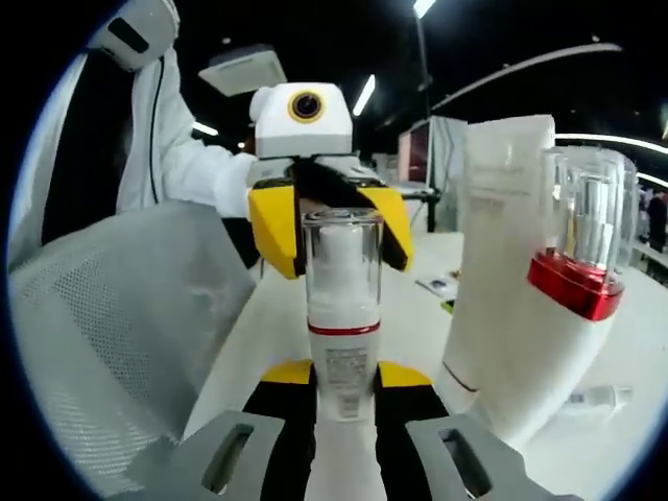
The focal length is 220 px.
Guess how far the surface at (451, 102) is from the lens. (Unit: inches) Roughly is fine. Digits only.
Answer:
122
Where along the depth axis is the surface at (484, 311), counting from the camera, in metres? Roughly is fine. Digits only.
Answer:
0.10
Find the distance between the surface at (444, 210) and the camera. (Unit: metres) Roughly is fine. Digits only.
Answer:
3.80
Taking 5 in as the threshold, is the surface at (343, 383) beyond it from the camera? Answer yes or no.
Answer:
No
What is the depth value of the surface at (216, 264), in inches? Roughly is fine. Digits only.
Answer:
11
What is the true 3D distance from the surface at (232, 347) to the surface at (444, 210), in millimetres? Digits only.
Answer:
4215
